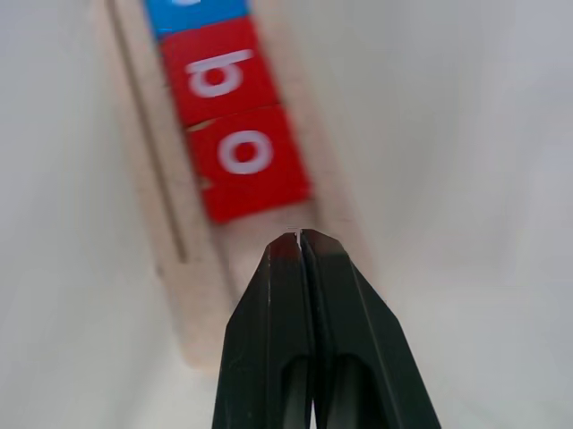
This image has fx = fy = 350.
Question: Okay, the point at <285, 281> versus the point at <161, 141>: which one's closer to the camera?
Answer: The point at <285, 281>

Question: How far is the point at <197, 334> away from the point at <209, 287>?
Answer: 14 mm

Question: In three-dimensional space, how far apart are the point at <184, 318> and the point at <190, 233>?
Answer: 25 mm

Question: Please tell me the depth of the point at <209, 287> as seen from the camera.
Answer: 103 mm

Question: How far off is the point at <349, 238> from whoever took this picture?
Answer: 107 mm

